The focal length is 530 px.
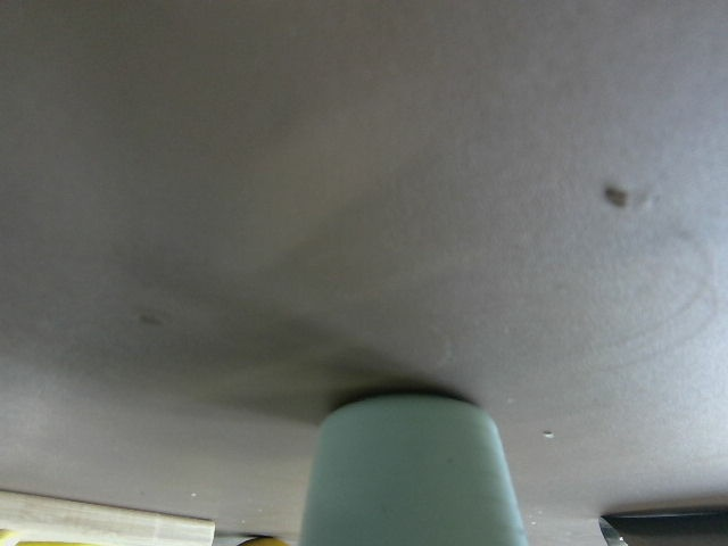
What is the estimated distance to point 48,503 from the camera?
29.8cm

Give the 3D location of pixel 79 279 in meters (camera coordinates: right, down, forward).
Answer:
(-0.054, 0.002, 0.100)

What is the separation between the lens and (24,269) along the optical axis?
9.6cm

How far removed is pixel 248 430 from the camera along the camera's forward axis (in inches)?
7.30

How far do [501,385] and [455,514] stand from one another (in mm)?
38

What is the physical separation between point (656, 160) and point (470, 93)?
0.03 meters

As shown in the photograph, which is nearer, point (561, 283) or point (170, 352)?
point (561, 283)

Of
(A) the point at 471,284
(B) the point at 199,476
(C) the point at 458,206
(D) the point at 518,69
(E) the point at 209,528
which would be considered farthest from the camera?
(E) the point at 209,528

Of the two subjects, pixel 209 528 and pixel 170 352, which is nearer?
pixel 170 352

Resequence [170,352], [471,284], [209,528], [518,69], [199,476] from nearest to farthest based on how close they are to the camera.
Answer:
1. [518,69]
2. [471,284]
3. [170,352]
4. [199,476]
5. [209,528]

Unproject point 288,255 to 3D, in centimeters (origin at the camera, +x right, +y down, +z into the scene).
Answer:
(-1.4, -0.3, 9.3)

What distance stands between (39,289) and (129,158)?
4.7 centimetres

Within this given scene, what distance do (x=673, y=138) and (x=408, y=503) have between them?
10.0 centimetres

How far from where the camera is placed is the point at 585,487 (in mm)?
279

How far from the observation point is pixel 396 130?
0.07m

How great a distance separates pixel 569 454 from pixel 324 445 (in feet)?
0.39

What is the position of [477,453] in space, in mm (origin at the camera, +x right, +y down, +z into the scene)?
(30, 50, 143)

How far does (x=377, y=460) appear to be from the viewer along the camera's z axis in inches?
5.44

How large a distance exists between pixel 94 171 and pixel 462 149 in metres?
0.05

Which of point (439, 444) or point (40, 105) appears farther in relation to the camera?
point (439, 444)

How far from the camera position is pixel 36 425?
181 mm

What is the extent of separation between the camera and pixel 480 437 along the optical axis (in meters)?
0.15

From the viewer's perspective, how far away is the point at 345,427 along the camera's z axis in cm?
15.1
